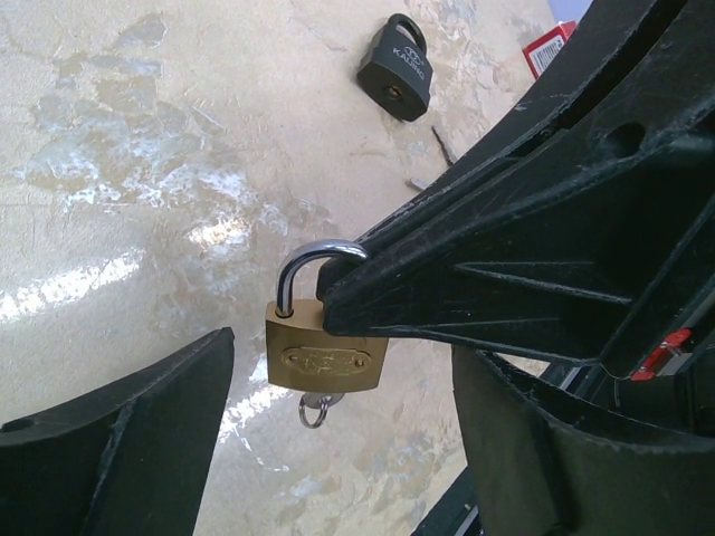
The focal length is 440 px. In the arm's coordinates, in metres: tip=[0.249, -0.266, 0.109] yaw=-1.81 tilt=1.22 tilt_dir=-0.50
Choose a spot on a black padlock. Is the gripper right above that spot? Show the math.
Black padlock: pixel (396, 69)
Spot straight below the gripper: (340, 343)
Gap right in the image ≈ 0.082 m
Gap up in the image ≈ 0.203 m
Image right, in the arm's axes = (cos(yaw), sin(yaw)) = (cos(-1.81), sin(-1.81)) = (-0.237, -0.972)
Image up, in the arm's axes = (-sin(yaw), cos(yaw)) = (0.972, -0.237)
Move = gap right × image right + gap up × image up = 0.082 × (-0.237, -0.972) + 0.203 × (0.972, -0.237) = (0.178, -0.128) m
Target = tip + move = (0.249, -0.266) + (0.178, -0.128) = (0.427, -0.394) m
Length of the move = √(0.178² + (-0.128)²) = 0.219 m
Lined up (within 0.02 m)? 0.219 ≥ 0.02, so no
